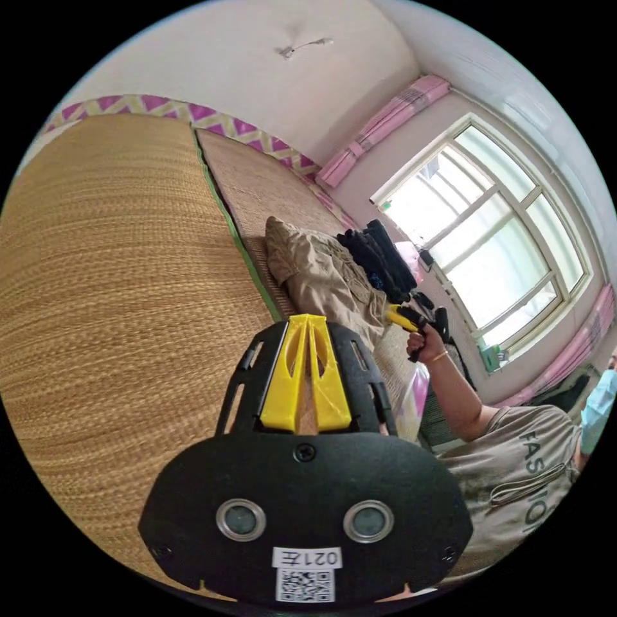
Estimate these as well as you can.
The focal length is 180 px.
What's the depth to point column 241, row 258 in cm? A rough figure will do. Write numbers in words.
Forty-seven centimetres
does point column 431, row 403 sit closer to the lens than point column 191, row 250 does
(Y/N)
N
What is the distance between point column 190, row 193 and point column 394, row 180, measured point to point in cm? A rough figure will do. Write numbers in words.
Two hundred ninety centimetres
